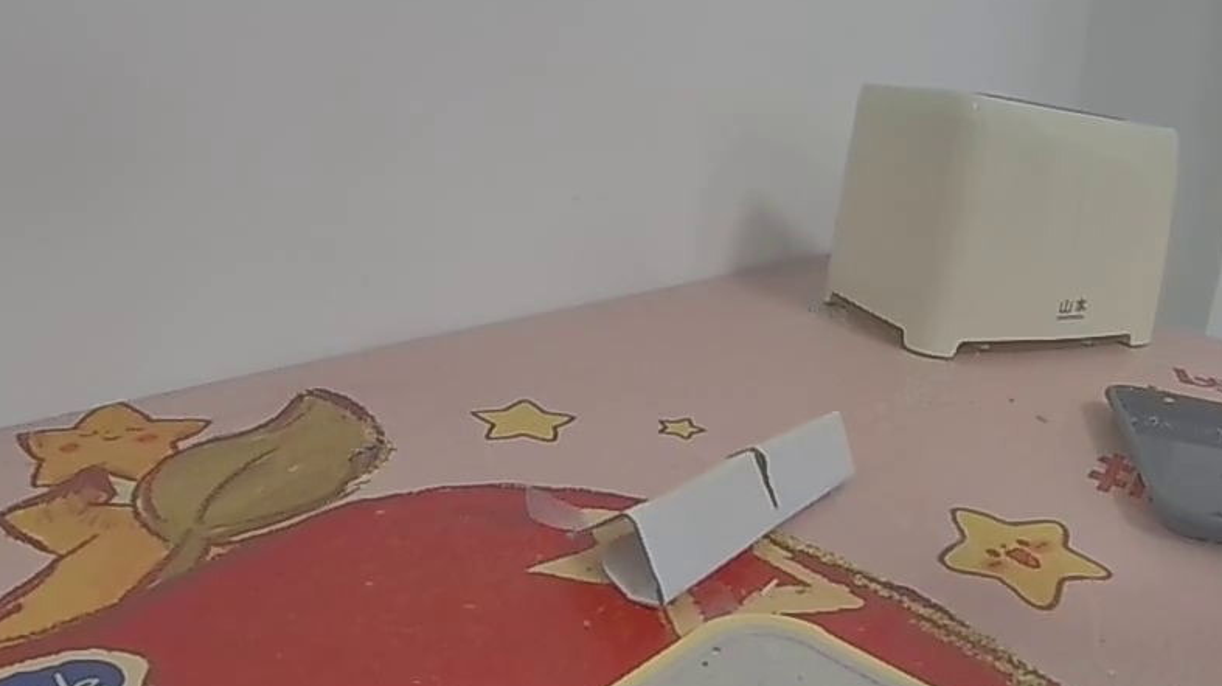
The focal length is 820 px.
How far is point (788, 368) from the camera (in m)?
0.43
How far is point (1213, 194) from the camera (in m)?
1.20
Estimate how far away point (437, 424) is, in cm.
32.1
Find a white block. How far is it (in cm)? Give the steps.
Position in the image: (992, 216)
Edge pixels: (985, 341), (1023, 101)
Size in pixels = sqrt((1023 - 985)^2 + (341 - 101)^2) = 243 px
Physical size ≈ 14.8 cm
Distance from the camera = focal length * physical size / size in pixels = 820 * 14.8 / 243 = 49.9 cm
